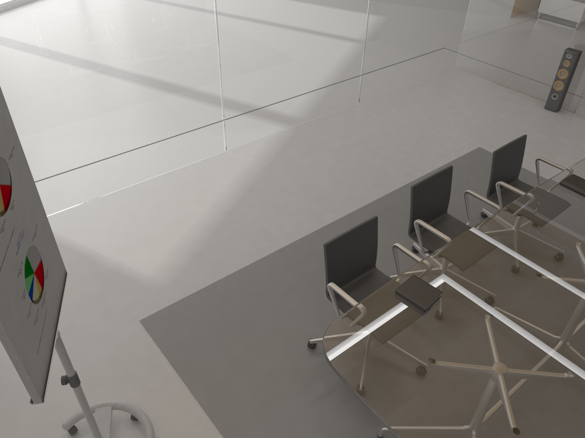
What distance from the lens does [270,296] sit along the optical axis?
11.7 feet

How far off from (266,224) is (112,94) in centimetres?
162

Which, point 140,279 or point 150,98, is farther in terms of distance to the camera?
point 150,98

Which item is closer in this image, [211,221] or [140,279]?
[140,279]

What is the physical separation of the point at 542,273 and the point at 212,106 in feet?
10.5

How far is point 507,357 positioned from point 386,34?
440 centimetres

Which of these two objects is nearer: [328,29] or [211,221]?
[211,221]

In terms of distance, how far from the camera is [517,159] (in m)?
3.88

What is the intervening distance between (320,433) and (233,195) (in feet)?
7.62

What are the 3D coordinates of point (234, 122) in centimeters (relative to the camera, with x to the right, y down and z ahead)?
(-57, -96, 500)

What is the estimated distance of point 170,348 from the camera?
320 centimetres

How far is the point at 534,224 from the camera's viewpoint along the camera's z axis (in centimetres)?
310

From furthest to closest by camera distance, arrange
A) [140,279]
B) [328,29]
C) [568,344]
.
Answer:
[328,29]
[140,279]
[568,344]

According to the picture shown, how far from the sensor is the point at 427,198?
3408mm

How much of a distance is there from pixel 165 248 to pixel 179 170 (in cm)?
112

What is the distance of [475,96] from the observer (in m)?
6.27

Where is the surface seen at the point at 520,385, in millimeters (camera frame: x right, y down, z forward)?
(991, 727, 2205)

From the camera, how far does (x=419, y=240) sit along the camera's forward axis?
331 centimetres

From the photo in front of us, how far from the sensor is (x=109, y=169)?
439 cm

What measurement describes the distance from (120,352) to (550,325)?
246 cm

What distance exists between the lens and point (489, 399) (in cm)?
215

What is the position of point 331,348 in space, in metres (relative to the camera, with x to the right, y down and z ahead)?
(0.18, 0.60, 2.34)

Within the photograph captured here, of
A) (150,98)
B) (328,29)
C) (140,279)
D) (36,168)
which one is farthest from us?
(328,29)
